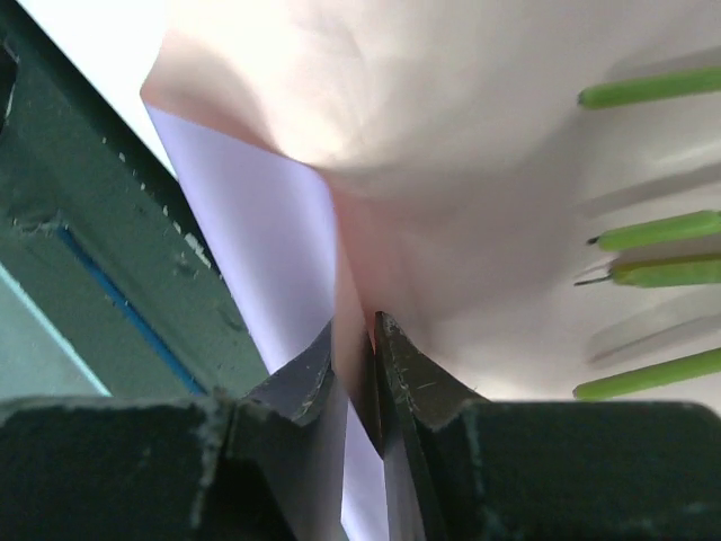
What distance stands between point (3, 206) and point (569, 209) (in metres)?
0.255

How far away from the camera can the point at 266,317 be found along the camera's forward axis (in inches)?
6.50

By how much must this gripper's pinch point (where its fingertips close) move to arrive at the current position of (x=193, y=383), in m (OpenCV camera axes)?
(-0.078, 0.034, 0.053)

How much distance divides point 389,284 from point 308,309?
1.29 inches

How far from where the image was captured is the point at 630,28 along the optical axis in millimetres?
96

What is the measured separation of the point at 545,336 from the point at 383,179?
2.56 inches

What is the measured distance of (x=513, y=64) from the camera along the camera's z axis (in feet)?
0.345

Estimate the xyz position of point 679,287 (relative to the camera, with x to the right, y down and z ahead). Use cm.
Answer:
(7.9, 0.4, 10.9)

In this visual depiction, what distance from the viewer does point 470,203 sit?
12.0 centimetres

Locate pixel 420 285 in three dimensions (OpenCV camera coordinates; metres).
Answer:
(0.017, 0.004, 0.138)

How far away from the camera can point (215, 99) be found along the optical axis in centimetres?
14.7

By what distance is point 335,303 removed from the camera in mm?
141

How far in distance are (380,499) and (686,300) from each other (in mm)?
125

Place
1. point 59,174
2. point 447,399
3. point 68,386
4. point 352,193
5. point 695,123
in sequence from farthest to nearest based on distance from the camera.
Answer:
point 68,386, point 59,174, point 352,193, point 695,123, point 447,399

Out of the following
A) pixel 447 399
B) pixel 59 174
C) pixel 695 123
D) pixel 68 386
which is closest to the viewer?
pixel 447 399

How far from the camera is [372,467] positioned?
6.54 inches

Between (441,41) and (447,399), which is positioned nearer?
(447,399)

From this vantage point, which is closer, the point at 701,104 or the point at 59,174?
the point at 701,104

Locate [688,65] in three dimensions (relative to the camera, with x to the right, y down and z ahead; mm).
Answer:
(70, -45, 94)

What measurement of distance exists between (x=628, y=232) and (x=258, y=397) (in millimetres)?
96

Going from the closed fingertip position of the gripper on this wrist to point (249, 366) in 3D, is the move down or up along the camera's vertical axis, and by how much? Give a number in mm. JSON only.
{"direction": "down", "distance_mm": 22}

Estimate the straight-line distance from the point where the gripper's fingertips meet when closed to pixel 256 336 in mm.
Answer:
45

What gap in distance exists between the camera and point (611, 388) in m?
0.123

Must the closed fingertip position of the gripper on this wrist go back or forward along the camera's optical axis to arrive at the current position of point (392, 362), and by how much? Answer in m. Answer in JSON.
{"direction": "back", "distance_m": 0.052}

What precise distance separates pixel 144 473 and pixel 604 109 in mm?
114

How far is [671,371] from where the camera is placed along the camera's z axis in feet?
0.380

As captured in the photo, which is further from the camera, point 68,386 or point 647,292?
point 68,386
